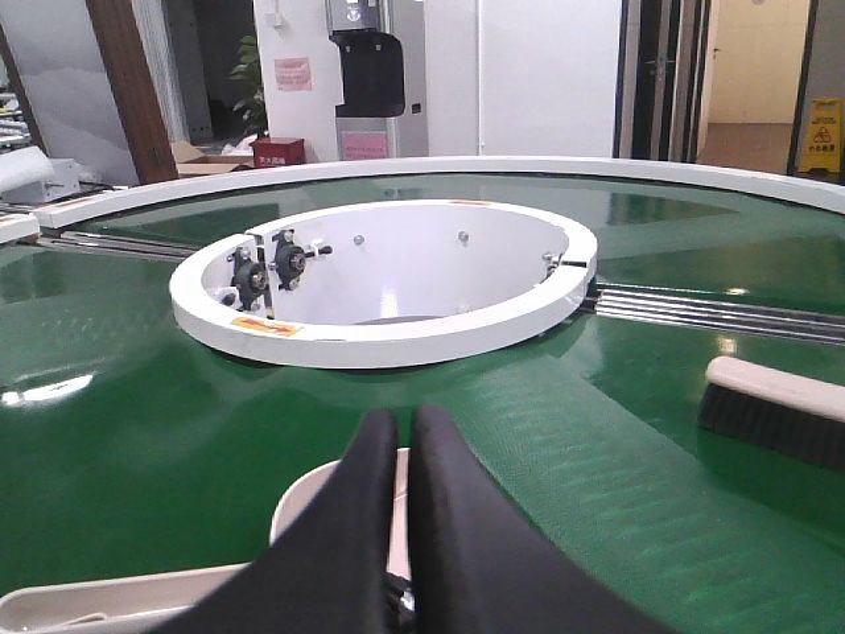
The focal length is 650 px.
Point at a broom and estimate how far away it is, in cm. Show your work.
Location: (773, 411)
Endpoints: (768, 447), (788, 372)
Apparent size = sqrt((788 - 768)^2 + (447 - 372)^2) = 78 px
Physical size: about 6.1 cm
Depth = focal length * physical size / apparent size = 650 * 6.1 / 78 = 50.8 cm
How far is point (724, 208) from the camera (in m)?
1.250
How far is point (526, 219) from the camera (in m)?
1.095
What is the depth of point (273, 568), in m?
0.071
